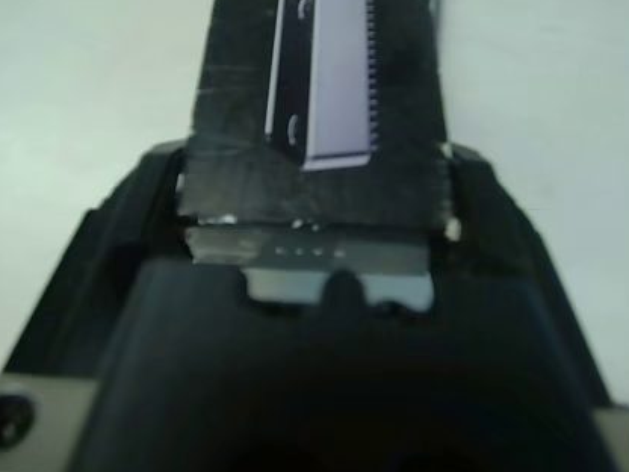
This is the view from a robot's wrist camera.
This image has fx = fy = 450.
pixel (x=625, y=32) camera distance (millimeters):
229
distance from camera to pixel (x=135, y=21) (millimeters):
175
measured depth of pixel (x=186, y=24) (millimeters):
179
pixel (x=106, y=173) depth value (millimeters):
162
